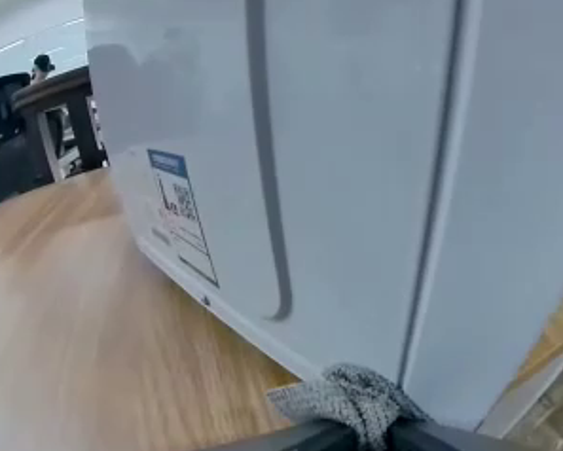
Depth ordering question: the spot at (211, 143) in front of the spot at (118, 169) relative to the camera? True or false?

true

Depth ordering question: the spot at (287, 326) in front of the spot at (243, 351) relative to the camera? True or false?

true

Depth ordering question: the spot at (285, 383) in front of the spot at (347, 243) relative to the camera? True or false?

false

The spot at (421, 309) is how far from the camera?

65 mm

